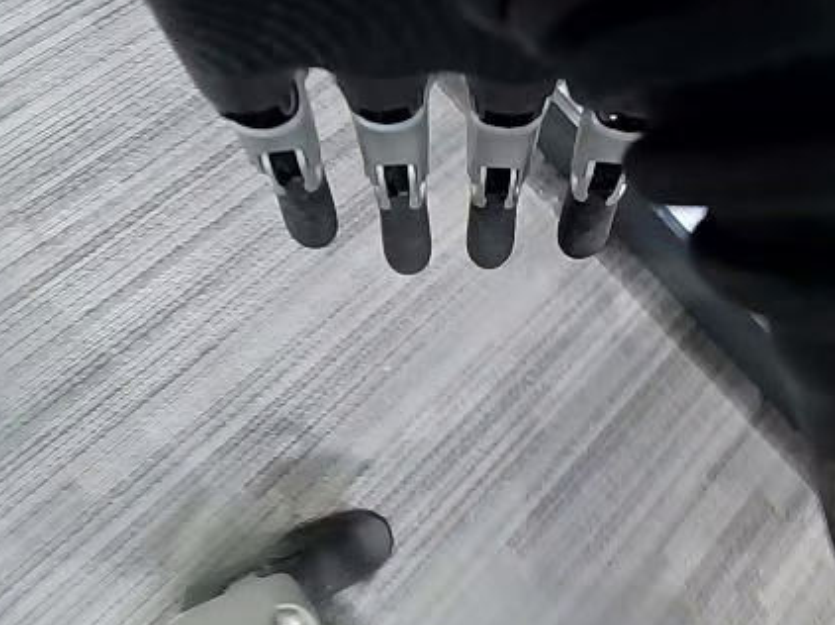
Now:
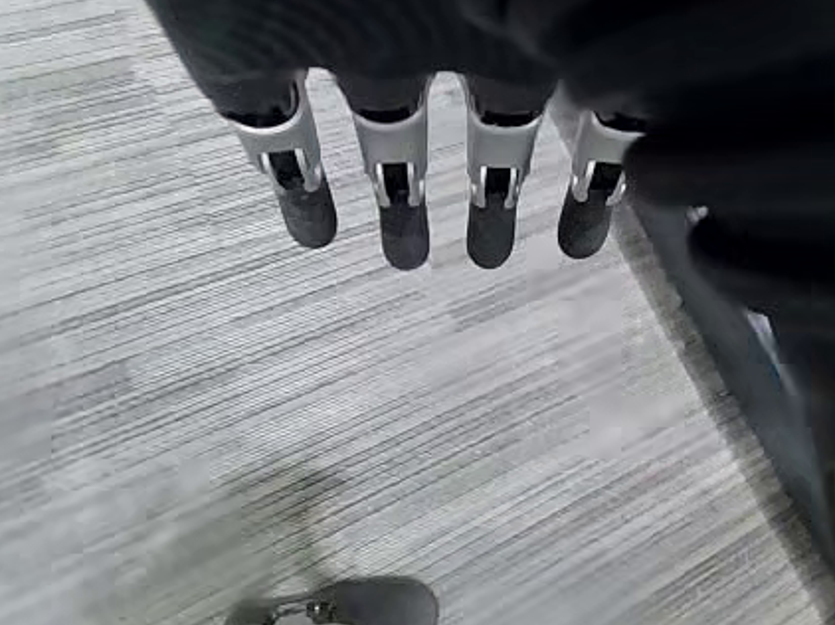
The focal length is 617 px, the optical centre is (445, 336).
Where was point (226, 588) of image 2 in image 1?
[185, 570]
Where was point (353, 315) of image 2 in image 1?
[218, 275]
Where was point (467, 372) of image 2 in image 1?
[355, 296]
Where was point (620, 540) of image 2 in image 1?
[548, 408]
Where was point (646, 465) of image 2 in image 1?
[554, 331]
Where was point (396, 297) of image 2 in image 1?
[258, 243]
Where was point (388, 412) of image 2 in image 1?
[287, 359]
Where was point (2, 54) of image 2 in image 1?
out of view
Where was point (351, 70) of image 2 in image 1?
on the gripper
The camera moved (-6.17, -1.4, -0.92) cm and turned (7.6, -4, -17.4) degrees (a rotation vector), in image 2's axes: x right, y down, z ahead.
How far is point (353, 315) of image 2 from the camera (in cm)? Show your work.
Same point in image 1: (218, 275)
Lens distortion: small
Corrected for the turn = (218, 275) rotated by (-7.6, 4, 17.4) degrees = (283, 300)
Shift in x = 283 - 353 = -70 px
Pixels from centre = 283 - 445 = -162 px
Depth = (focal length * move right - pixels from centre * move ahead) / shift = (617 * (-6.17) - (-162) * (-0.92)) / (-70) = (-3806.89 - 149.04) / (-70) = -3955.93 / (-70) = 56.5 cm
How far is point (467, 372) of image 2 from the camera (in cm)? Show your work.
Same point in image 1: (355, 296)
Lens distortion: small
Corrected for the turn = (355, 296) rotated by (-7.6, 4, 17.4) degrees = (402, 358)
Shift in x = 402 - 467 = -65 px
Pixels from centre = 402 - 445 = -43 px
Depth = (focal length * move right - pixels from centre * move ahead) / shift = (617 * (-6.17) - (-43) * (-0.92)) / (-65) = (-3806.89 - 39.56) / (-65) = -3846.45 / (-65) = 59.2 cm
